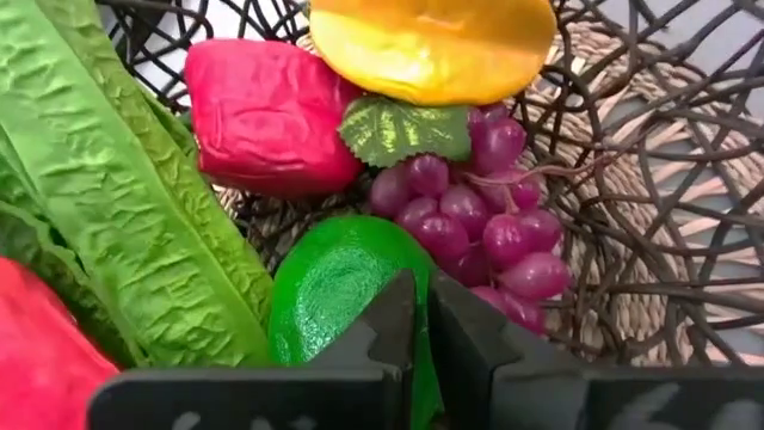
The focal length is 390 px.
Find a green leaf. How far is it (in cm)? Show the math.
Position in the image: (390, 129)
Opposite edges: (339, 130), (467, 130)
Size in the image = 467 - 339 = 128 px
Real size ≈ 5.1 cm
Depth = focal length · real size / size in the image = 390 · 5.1 / 128 = 15.5 cm
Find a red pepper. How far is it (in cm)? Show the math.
Position in the image: (271, 97)
Opposite edges: (271, 42), (274, 196)
Size in the image = √((274 - 271)² + (196 - 42)²) = 154 px
Real size ≈ 6.5 cm
Depth = focal length · real size / size in the image = 390 · 6.5 / 154 = 16.5 cm
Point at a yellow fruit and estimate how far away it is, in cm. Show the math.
Position in the image: (436, 53)
Opposite edges: (320, 52), (546, 52)
Size in the image = 546 - 320 = 226 px
Real size ≈ 9.1 cm
Depth = focal length · real size / size in the image = 390 · 9.1 / 226 = 15.7 cm
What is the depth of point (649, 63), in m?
0.21
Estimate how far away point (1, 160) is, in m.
0.12
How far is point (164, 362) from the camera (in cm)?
13.1
